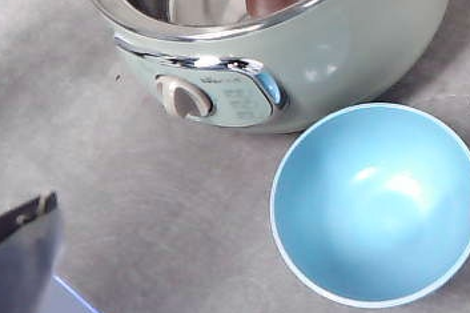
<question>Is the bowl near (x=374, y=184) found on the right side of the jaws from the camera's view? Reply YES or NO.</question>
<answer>YES</answer>
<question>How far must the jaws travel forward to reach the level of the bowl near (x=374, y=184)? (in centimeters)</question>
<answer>22.8</answer>
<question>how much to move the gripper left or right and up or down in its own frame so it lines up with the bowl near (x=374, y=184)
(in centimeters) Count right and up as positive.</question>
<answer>(6.6, -12.5)</answer>
